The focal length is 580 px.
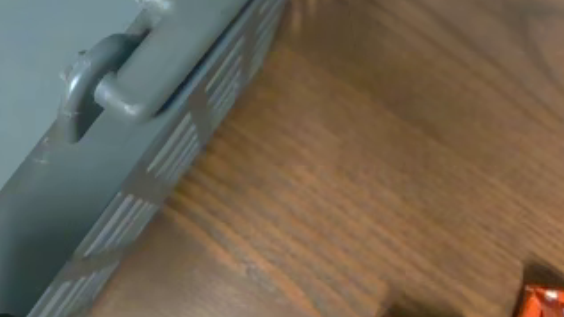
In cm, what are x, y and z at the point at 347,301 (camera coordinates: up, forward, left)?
(-9.0, 36.4, -4.2)

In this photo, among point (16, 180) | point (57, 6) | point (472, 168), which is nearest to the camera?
point (16, 180)

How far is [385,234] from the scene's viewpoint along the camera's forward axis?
0.372 m

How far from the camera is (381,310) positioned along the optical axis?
1.194 ft

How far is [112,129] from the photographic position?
0.498 ft

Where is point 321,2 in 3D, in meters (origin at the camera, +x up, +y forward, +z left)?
(0.108, 0.398, -0.028)

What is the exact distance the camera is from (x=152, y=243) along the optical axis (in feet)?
1.203

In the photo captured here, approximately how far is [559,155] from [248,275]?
8.76 inches

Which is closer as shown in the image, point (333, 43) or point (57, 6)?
point (57, 6)

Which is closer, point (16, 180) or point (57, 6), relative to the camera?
point (16, 180)

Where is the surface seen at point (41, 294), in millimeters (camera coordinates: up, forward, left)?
(-33, 142, 58)

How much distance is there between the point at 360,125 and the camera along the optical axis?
384 mm

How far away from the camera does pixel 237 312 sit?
1.185 ft

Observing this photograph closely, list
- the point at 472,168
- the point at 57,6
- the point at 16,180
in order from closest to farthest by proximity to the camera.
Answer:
the point at 16,180, the point at 57,6, the point at 472,168

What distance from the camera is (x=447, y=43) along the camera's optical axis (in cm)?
39.6

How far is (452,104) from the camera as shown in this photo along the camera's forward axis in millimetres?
389

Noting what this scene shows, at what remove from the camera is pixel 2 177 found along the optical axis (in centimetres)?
32.5

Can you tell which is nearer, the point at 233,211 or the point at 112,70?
the point at 112,70

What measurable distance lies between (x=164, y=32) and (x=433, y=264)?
275 millimetres

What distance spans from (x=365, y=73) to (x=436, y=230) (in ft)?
0.374

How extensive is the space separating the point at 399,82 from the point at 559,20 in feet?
0.416

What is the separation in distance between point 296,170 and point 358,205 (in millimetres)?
46

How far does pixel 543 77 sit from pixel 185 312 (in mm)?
286
